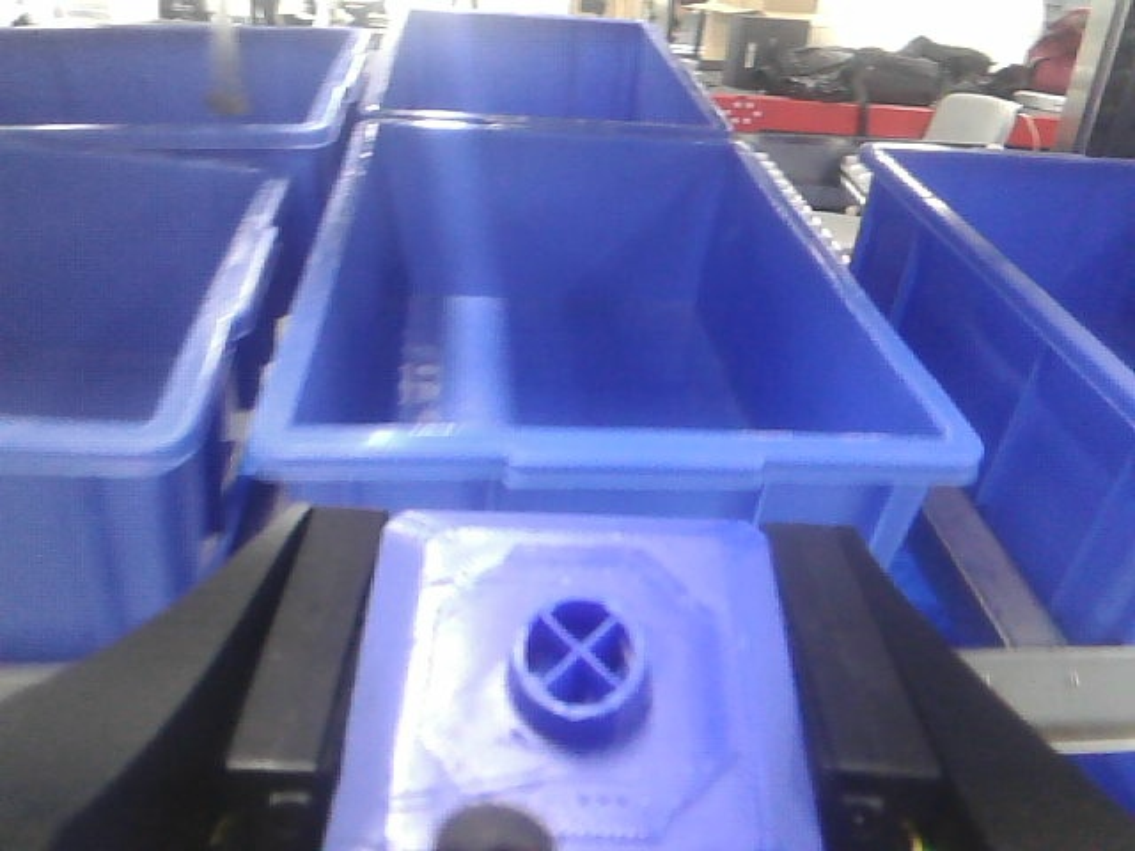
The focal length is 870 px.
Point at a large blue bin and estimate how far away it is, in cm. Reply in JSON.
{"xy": [550, 320], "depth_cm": 80.7}
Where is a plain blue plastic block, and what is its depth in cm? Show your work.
Location: (577, 672)
Opposite edges: (355, 681), (791, 681)
Apparent size = 791 - 355 = 436 px
True size ~ 4.3 cm
Distance = focal length * true size / apparent size = 870 * 4.3 / 436 = 8.6 cm
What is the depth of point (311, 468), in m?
0.372
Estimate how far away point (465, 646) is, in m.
0.087
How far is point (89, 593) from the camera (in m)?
0.403
